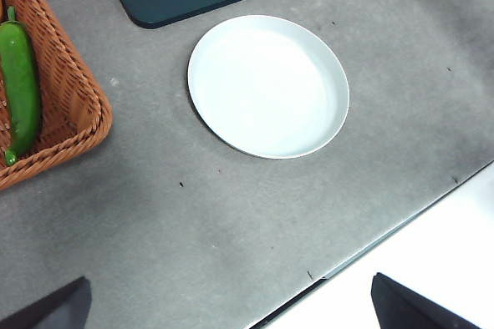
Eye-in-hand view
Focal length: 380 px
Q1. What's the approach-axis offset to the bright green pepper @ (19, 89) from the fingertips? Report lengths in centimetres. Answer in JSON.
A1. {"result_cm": 25.9}

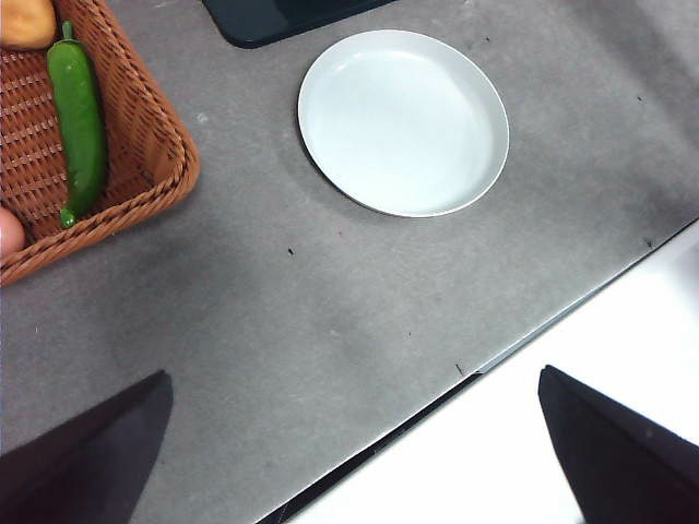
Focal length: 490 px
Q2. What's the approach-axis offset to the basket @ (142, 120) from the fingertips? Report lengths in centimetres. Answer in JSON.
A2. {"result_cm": 25.7}

